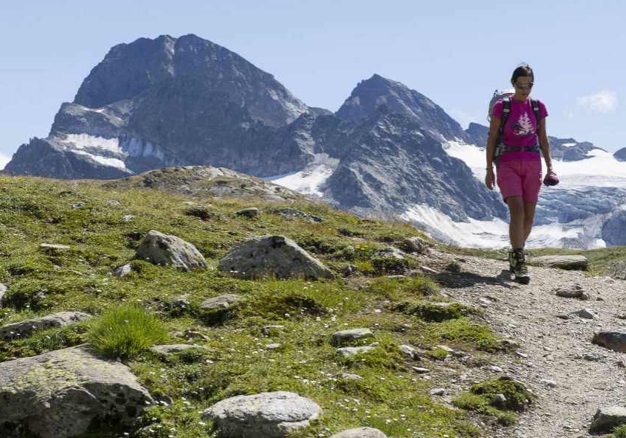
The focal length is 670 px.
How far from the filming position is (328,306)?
1342cm

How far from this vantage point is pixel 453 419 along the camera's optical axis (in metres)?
8.75

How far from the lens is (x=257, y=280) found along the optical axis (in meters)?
14.4

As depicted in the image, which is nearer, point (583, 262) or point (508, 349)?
point (508, 349)

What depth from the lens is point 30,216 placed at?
18569 millimetres

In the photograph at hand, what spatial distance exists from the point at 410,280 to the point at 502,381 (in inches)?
229

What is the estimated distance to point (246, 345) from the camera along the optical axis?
10593 mm

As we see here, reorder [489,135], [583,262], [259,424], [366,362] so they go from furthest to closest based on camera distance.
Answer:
[583,262], [489,135], [366,362], [259,424]

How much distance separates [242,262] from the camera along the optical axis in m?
15.0

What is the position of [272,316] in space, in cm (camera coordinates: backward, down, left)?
(-1231, 178, 75)

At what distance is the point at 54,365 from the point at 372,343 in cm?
490

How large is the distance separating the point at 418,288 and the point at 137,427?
849 cm

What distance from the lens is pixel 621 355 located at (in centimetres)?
1188

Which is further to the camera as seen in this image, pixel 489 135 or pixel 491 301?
pixel 489 135

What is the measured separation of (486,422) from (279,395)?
2758 mm

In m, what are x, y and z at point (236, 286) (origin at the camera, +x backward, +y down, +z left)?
(-13.81, 1.40, 1.59)

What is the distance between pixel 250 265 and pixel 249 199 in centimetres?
2035

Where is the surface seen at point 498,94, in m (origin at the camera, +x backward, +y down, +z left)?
(-17.70, -3.28, -4.89)

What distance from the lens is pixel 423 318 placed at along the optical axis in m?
13.3

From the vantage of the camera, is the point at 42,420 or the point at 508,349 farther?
the point at 508,349

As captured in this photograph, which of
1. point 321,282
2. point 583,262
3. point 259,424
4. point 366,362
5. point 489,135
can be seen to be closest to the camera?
point 259,424

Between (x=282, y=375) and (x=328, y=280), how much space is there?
243 inches

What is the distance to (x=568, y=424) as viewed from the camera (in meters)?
8.89
